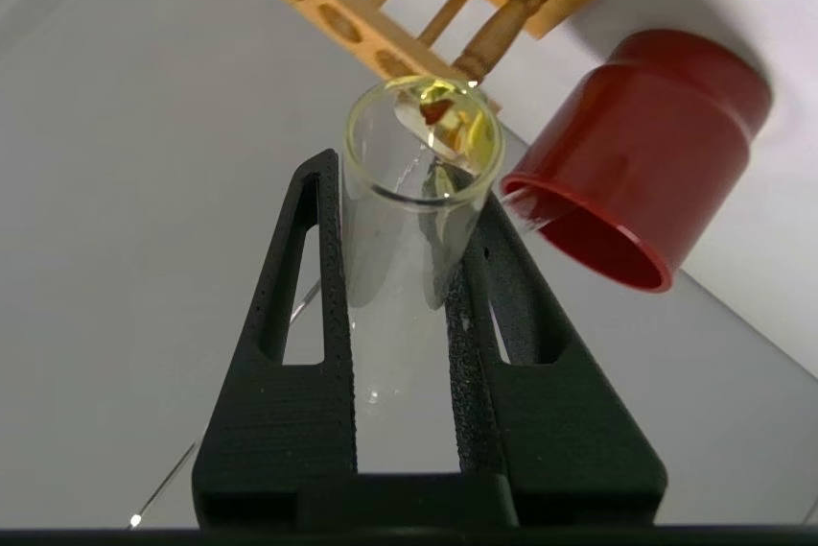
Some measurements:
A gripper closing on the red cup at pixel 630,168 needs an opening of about 0.07 m.
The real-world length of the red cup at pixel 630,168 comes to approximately 0.11 m.
